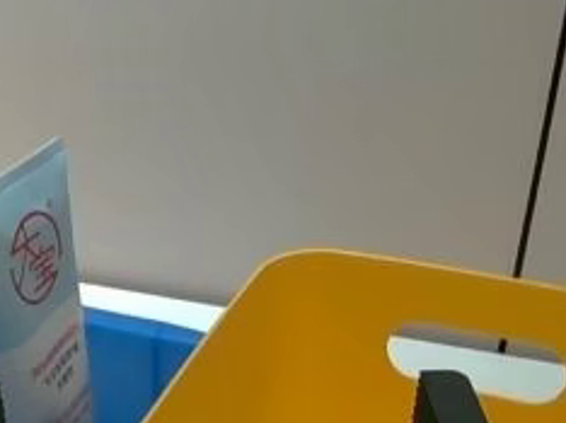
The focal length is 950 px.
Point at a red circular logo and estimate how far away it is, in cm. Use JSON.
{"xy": [35, 255], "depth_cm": 38.1}
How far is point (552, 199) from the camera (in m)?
0.558
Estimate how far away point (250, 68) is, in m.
0.574
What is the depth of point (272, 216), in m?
0.620
